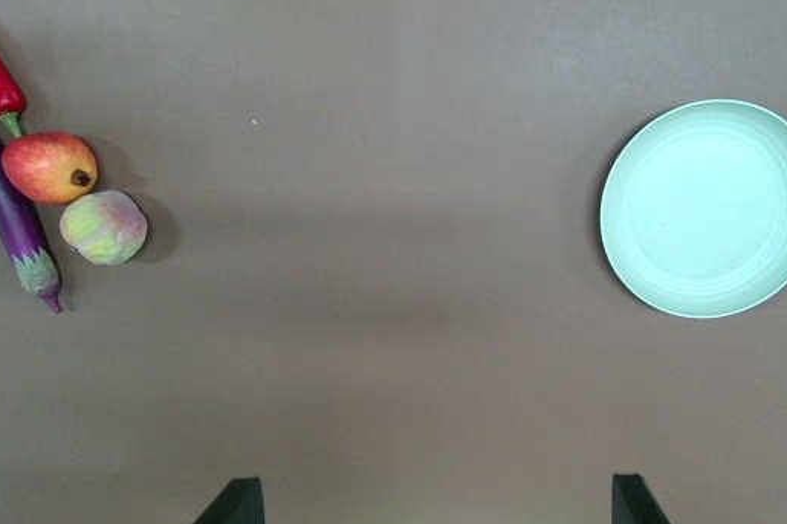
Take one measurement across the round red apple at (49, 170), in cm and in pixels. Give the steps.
Physical size ≈ 7.4 cm
Opposite edges: (49, 132), (49, 203)
Size in the image = 203 − 132 = 71 px
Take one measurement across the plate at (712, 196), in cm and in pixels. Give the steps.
Physical size ≈ 22.4 cm
Opposite edges: (712, 100), (712, 316)
Size in the image = 316 − 100 = 216 px
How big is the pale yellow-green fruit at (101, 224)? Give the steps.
Physical size ≈ 7.6 cm
Opposite edges: (82, 197), (126, 259)
Size in the image = √((126 − 82)² + (259 − 197)²) = 76 px
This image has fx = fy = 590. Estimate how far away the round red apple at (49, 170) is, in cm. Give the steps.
Depth = focal length × physical size ÷ size in the image = 590 × 7.4 ÷ 71 = 61.5 cm
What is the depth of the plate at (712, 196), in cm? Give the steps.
Depth = focal length × physical size ÷ size in the image = 590 × 22.4 ÷ 216 = 61.2 cm
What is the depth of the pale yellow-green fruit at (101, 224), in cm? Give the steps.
Depth = focal length × physical size ÷ size in the image = 590 × 7.6 ÷ 76 = 59.0 cm
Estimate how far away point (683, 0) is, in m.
0.569
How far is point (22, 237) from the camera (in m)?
0.641
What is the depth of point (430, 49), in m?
0.594
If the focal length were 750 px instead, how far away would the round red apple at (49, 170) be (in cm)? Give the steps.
Depth = focal length × physical size ÷ size in the image = 750 × 7.4 ÷ 71 = 78.2 cm
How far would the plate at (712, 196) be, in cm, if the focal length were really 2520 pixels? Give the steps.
Depth = focal length × physical size ÷ size in the image = 2520 × 22.4 ÷ 216 = 261.3 cm
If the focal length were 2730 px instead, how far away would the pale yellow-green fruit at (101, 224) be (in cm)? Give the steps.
Depth = focal length × physical size ÷ size in the image = 2730 × 7.6 ÷ 76 = 273.0 cm
